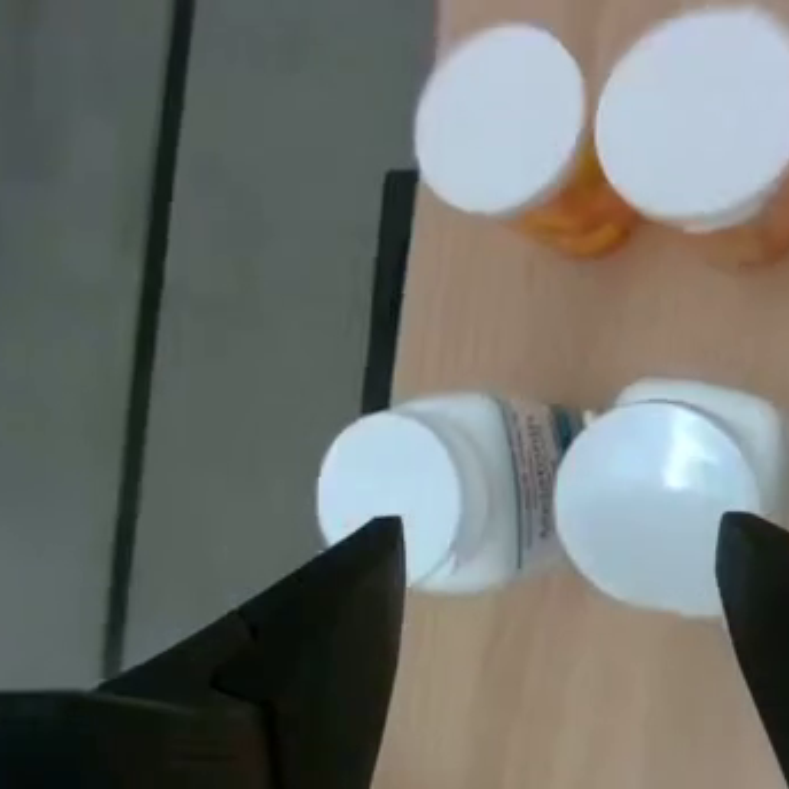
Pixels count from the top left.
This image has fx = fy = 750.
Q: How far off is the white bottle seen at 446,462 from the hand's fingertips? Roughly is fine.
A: ~0.06 m
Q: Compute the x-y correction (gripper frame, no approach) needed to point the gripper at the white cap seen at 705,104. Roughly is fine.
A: 0.03 m to the right, then 0.06 m up
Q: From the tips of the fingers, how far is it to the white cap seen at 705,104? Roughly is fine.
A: ~0.10 m
